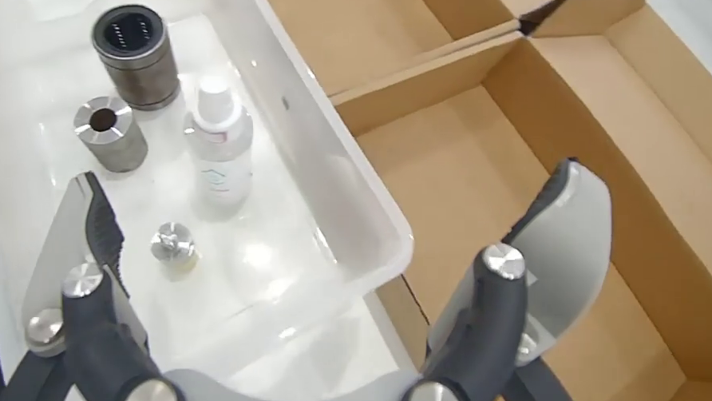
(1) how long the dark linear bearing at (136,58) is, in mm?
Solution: Around 80 mm, longest side.
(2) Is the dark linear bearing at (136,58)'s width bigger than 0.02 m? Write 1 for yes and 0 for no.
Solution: 1
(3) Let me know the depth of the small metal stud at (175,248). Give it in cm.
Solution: Approximately 23.3 cm.
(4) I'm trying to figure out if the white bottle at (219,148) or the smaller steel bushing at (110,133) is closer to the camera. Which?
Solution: Pretty sure it's the white bottle.
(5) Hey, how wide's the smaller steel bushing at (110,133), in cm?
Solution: Somewhere near 3.5 cm.
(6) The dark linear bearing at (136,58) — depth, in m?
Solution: Depth: 0.258 m.
